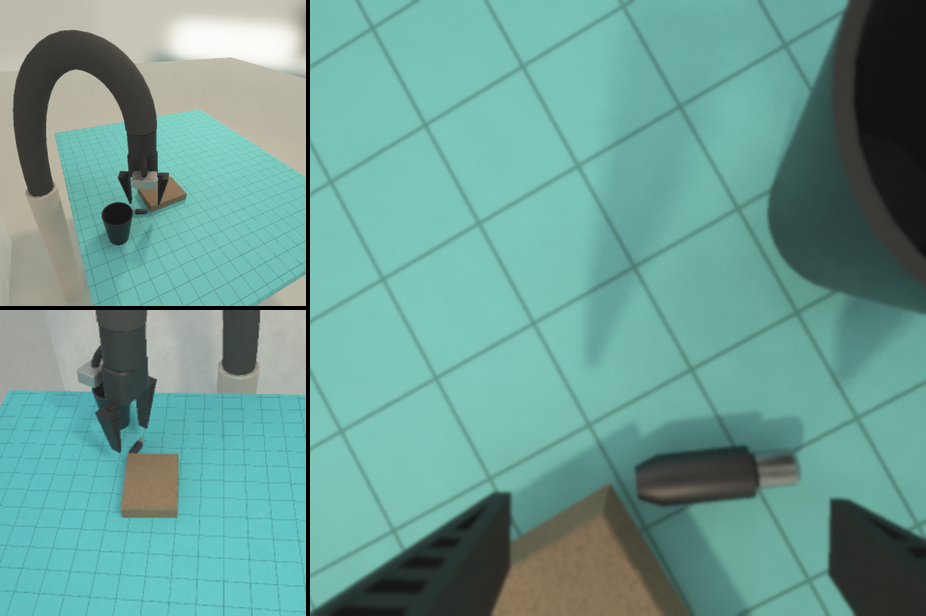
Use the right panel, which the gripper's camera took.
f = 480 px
Find the offset of the cup at (920,161) from the fingertip point, expressed in the gripper frame. Use millimetres. A rough figure will do.
79 mm to the right / 95 mm up / 38 mm forward

how far left or right do the fingers have to go to be in line with the plug at (713,475)
Use millimetres. A rough figure will do.
15 mm to the right

How much distance separates the camera from the plug at (713,475), in millimetres? A rough figure will do.
140 mm

